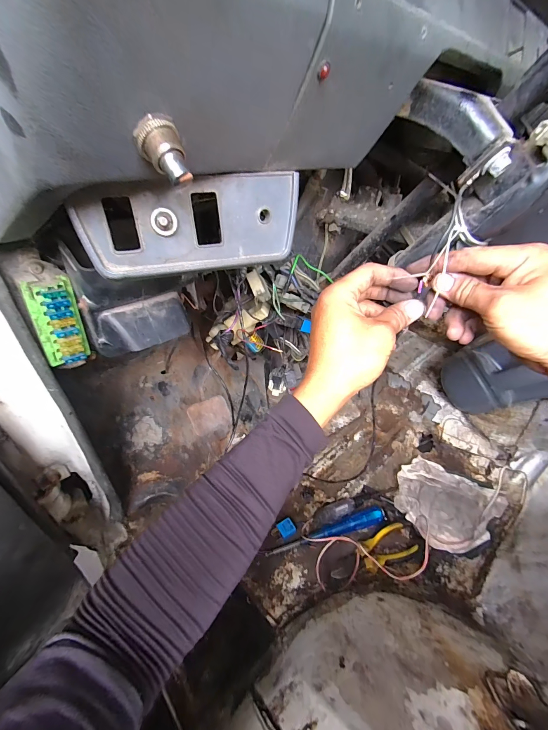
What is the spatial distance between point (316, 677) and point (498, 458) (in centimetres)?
49.3

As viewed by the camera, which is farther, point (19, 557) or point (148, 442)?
point (148, 442)

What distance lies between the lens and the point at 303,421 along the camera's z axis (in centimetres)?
24.9

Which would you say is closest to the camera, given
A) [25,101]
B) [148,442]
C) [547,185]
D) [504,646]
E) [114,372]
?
[25,101]

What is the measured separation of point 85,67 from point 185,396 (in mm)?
544

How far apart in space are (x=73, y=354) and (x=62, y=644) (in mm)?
231

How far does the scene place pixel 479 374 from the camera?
0.569 metres

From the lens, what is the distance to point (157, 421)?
563 mm

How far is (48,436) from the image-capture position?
38.2 centimetres

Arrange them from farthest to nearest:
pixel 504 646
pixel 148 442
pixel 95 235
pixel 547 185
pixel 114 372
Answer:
pixel 114 372 > pixel 148 442 > pixel 504 646 > pixel 547 185 > pixel 95 235

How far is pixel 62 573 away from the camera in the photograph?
0.350 m

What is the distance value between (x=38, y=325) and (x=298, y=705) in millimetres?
389

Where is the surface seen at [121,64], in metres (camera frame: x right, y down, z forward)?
(-0.052, -0.103, 0.105)

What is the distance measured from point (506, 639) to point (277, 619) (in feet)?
0.858

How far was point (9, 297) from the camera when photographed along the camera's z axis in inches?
10.25

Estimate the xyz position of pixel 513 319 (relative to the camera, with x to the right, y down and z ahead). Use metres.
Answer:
(0.181, -0.035, 0.231)

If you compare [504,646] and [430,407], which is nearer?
[504,646]

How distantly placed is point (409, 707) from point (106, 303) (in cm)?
39.8

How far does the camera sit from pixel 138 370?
2.075 feet

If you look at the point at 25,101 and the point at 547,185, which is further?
the point at 547,185

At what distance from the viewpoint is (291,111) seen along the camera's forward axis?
0.541 feet

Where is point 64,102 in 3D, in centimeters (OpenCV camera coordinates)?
(-7.4, -9.2, 10.8)

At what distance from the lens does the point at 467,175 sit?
0.222m
